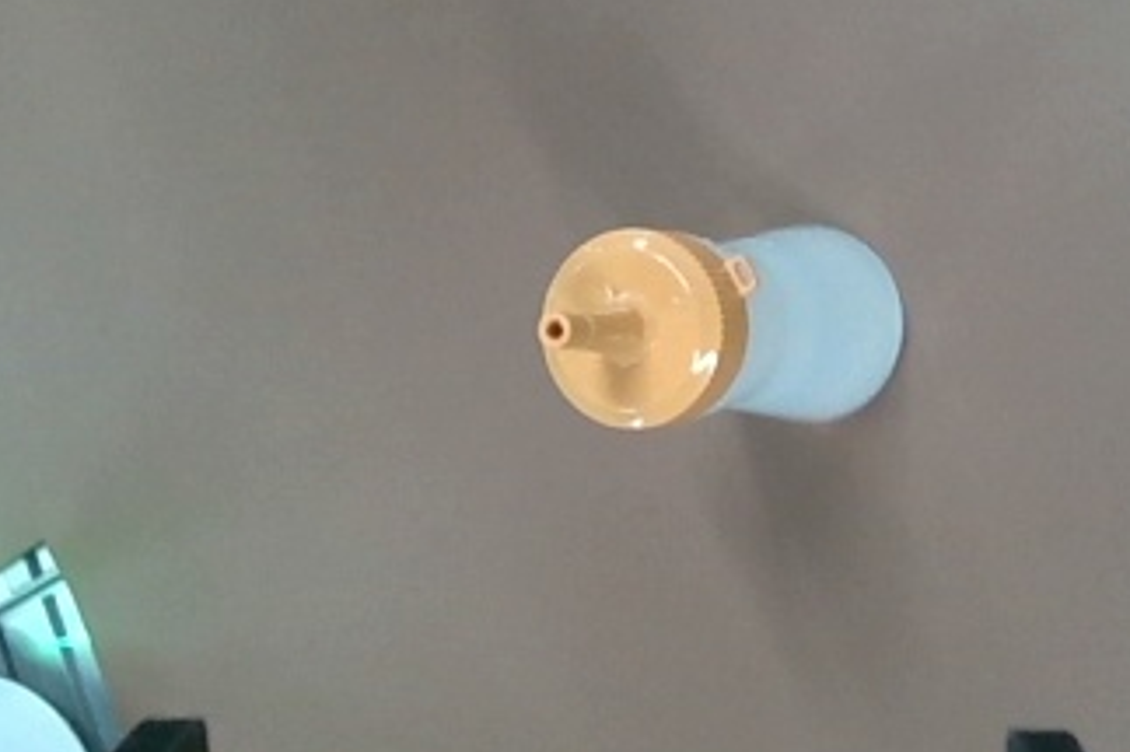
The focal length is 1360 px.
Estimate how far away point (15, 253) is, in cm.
65.5
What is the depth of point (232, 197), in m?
0.605
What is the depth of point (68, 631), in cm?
63.8
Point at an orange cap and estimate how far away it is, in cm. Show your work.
Pixel: (641, 330)
Edge pixels: (632, 429), (655, 231)
Apparent size = sqrt((655 - 632)^2 + (429 - 231)^2) = 199 px
True size: about 5.2 cm
Depth = focal length * true size / apparent size = 1360 * 5.2 / 199 = 35.5 cm
